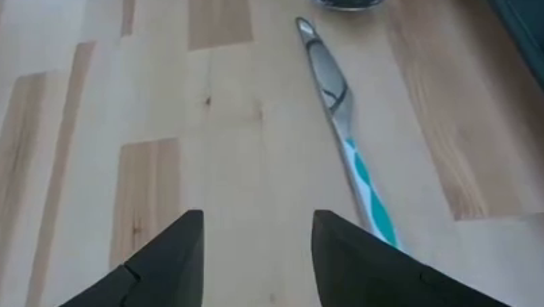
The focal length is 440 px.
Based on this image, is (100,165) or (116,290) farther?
(100,165)

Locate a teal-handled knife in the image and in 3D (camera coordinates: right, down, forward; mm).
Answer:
(343,126), at (40, -15, 257)

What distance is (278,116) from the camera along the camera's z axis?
267 mm

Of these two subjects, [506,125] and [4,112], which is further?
[4,112]

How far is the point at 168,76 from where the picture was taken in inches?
11.43

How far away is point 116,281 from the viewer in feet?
0.22

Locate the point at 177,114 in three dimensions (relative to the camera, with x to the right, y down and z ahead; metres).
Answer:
(-0.060, -0.025, 0.273)

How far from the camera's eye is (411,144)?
0.25 m

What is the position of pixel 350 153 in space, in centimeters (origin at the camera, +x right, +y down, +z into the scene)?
(4.1, 0.0, 24.4)

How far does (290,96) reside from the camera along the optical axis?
27.5 cm

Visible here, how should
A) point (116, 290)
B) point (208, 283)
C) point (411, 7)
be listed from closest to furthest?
point (116, 290)
point (208, 283)
point (411, 7)

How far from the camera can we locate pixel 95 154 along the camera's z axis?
25.9 cm

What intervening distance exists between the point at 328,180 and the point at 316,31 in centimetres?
11.5

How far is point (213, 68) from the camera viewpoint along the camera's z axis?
0.29m

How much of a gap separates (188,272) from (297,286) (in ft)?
0.48

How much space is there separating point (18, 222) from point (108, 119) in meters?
0.08

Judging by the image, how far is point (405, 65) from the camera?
28.3 centimetres

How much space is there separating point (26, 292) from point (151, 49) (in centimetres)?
17.8
